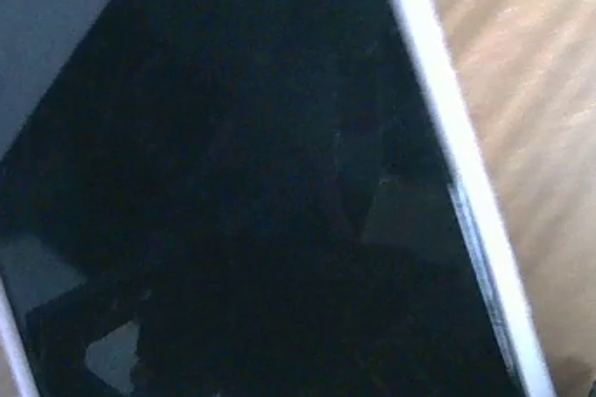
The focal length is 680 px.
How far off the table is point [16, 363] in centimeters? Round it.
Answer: About 0 cm.
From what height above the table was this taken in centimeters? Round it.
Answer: About 10 cm.
